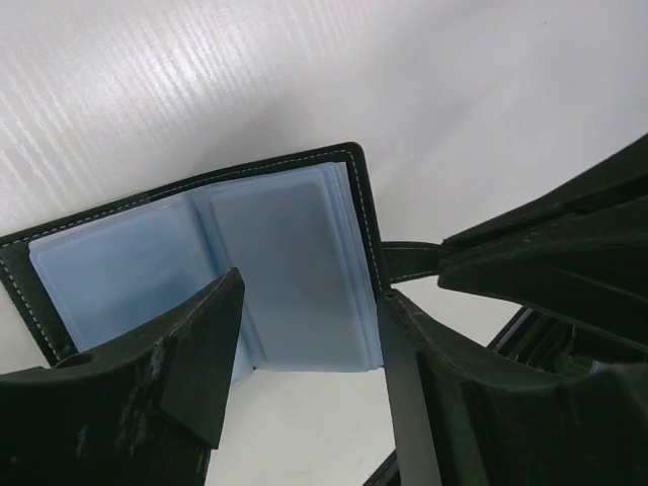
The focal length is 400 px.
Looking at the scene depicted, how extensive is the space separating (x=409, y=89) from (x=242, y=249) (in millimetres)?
153

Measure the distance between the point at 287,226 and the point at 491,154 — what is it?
215 mm

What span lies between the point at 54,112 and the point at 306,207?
3.91 inches

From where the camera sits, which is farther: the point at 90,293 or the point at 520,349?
the point at 520,349

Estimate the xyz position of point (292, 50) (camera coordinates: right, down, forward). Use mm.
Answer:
(-17, -98, 195)

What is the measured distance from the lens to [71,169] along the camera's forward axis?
15.0 centimetres

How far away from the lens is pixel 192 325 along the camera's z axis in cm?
10.3

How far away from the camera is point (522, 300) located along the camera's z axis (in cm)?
14.6

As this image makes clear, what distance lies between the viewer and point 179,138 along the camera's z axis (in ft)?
0.559

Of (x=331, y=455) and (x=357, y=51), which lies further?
(x=331, y=455)

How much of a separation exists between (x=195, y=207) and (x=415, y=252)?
92mm

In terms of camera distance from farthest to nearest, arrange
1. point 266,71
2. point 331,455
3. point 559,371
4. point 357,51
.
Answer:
1. point 559,371
2. point 331,455
3. point 357,51
4. point 266,71

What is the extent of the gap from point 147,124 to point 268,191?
0.205 feet

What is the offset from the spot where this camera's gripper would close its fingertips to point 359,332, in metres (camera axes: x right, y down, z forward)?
(0.020, 0.016, 0.013)

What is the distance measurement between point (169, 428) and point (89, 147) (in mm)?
119

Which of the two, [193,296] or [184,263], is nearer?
[193,296]

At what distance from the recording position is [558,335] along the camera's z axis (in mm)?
394

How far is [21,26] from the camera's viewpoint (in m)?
0.136

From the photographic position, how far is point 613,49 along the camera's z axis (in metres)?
0.391

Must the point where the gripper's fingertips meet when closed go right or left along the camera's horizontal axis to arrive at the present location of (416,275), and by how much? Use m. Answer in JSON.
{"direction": "right", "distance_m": 0.043}

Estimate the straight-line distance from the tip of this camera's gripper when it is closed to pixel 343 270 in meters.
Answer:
0.017

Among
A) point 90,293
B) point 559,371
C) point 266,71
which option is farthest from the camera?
point 559,371

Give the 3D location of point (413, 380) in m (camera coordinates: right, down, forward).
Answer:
(0.020, 0.030, 0.090)

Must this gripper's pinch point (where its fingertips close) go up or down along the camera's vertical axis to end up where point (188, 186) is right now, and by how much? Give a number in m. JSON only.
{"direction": "up", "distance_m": 0.046}

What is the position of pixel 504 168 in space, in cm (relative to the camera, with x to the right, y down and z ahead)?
(14.1, -6.3, 31.3)

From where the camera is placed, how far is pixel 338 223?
0.475ft

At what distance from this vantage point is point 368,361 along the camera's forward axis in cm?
16.8
